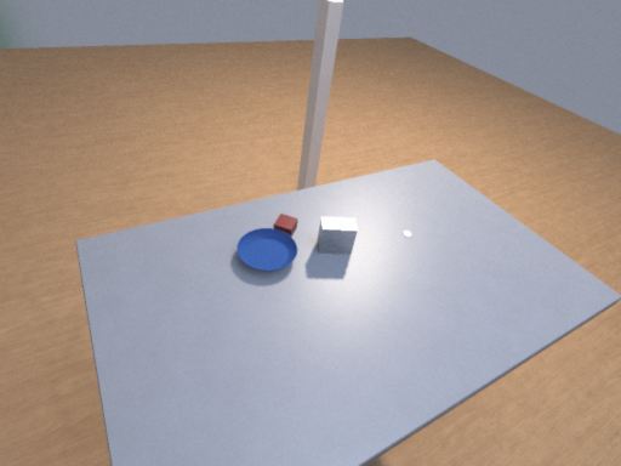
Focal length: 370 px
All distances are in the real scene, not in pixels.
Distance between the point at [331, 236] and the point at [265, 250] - 0.15 meters
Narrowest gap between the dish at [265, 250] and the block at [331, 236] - 0.05 meters
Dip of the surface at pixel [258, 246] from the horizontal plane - 1 degree
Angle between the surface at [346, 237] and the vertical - 0 degrees
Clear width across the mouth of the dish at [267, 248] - 0.13 meters
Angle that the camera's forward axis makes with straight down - 49 degrees
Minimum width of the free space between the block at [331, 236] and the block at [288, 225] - 0.06 meters
